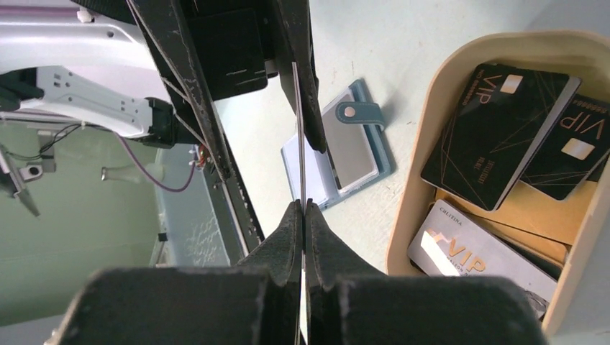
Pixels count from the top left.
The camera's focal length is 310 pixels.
Sideways adjustment for the black VIP card at (515, 98)?
[A] 12 cm to the right
[B] 12 cm to the left
=> A
In this image, how far are the gripper's fingertips from the beige tray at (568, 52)?
[A] 10 cm
[B] 23 cm
[C] 16 cm
=> C
How far left or right should I steer the arm to line up with the card holder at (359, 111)?
[A] 5 cm to the left
[B] 5 cm to the right
=> B
In the photo, does the silver VIP card at (454, 249) appear to the left of the hand?
[A] Yes
[B] No
=> B
Compute the distance along the gripper's forward axis from the finger tips to the black VIP card at (515, 98).
[A] 7 cm
[B] 12 cm
[C] 4 cm
[D] 23 cm
=> A
